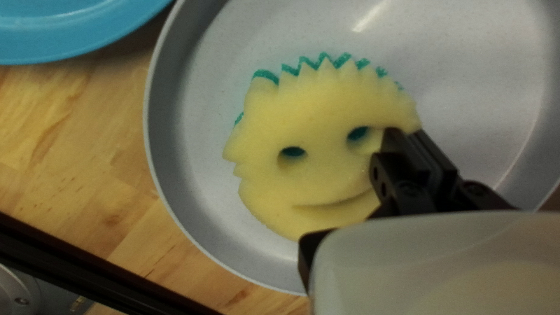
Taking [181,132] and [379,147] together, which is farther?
[181,132]

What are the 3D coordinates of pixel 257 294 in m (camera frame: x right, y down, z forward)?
(-0.018, 0.122, 0.272)

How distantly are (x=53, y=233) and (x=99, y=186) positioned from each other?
59 millimetres

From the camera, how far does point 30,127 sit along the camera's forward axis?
183mm

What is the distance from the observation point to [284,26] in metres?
0.161

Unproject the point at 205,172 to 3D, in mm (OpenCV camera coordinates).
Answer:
(-47, 11, 202)

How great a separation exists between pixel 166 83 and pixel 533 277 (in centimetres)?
16.2

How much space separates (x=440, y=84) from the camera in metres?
0.181

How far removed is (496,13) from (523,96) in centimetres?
5.7

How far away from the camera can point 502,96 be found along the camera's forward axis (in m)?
0.186

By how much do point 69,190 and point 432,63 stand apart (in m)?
0.241

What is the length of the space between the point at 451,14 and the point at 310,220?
0.133 m

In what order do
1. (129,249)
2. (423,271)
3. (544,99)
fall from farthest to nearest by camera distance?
(129,249) > (544,99) > (423,271)

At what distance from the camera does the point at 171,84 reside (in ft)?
0.548

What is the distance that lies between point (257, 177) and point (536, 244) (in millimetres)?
113

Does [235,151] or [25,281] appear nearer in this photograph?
[235,151]

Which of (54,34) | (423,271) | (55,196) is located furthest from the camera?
(55,196)

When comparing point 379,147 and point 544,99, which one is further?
point 544,99

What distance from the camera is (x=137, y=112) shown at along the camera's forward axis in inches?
7.18

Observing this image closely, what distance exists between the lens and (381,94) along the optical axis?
13.7cm

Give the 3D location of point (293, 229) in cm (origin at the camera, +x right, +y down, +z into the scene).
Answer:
(0.9, 4.2, 17.7)

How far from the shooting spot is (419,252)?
0.069 m

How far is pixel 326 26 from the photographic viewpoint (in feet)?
0.531
